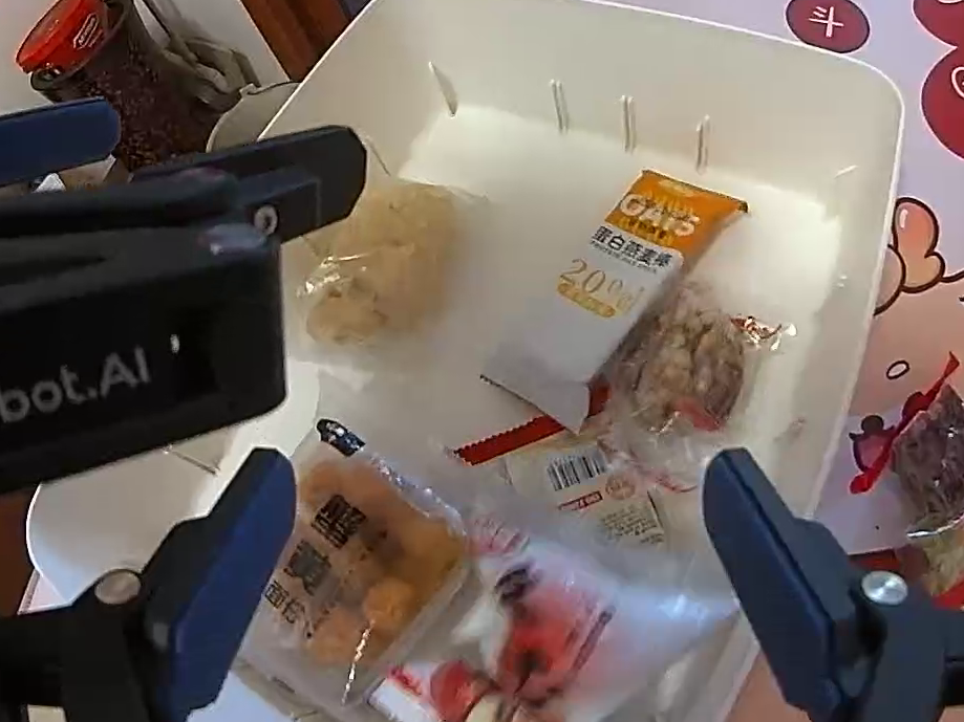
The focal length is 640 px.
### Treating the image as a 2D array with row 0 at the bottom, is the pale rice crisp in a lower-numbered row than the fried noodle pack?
no

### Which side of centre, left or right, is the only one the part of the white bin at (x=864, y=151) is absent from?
left

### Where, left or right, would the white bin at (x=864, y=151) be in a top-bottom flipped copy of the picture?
right

